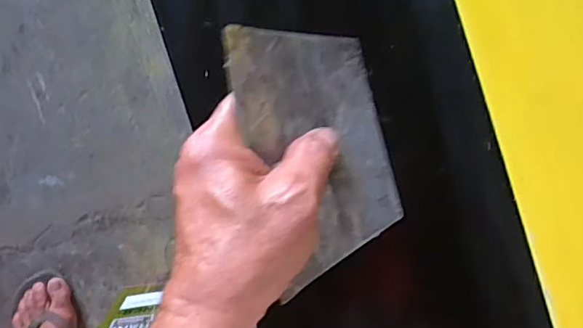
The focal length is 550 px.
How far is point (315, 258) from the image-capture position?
1.022ft

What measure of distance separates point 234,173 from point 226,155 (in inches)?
0.48

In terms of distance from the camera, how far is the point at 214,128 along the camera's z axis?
0.907 ft

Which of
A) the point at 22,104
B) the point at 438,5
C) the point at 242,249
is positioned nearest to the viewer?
the point at 242,249

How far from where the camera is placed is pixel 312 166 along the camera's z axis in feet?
0.907

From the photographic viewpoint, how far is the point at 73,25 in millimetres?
893

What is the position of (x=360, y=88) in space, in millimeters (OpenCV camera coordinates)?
(42, -46, 339)

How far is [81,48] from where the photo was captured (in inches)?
35.24

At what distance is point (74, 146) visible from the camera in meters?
0.914

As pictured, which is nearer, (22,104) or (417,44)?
(417,44)

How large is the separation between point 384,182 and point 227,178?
12.2 centimetres

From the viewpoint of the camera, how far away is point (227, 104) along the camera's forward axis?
283mm

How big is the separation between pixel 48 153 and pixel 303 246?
764 millimetres

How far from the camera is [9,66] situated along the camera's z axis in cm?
88.4

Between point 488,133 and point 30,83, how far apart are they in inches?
30.62

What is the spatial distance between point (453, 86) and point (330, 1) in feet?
0.303

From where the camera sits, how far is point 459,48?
33.4 cm

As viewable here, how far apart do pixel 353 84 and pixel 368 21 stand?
0.136ft

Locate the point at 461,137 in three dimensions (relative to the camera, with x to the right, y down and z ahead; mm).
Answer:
(104, -16, 337)

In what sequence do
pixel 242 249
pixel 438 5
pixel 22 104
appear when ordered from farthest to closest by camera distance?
1. pixel 22 104
2. pixel 438 5
3. pixel 242 249

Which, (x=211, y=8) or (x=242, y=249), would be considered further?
(x=211, y=8)

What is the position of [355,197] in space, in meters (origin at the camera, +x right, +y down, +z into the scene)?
(0.038, 0.020, 0.331)

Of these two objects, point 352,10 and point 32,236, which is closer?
point 352,10
